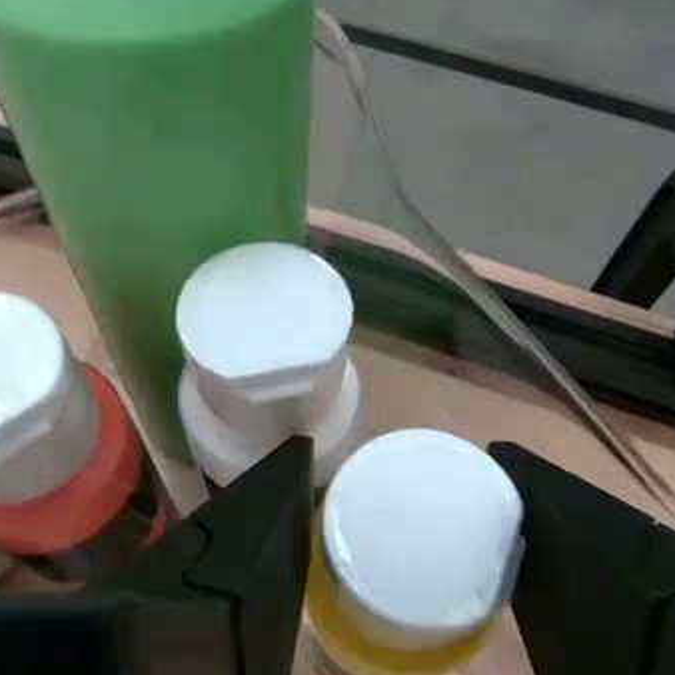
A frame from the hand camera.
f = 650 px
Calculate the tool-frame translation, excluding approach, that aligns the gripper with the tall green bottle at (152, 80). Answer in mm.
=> 33 millimeters to the left; 59 millimeters up.
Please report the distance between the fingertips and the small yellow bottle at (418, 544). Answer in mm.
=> 28 millimeters.
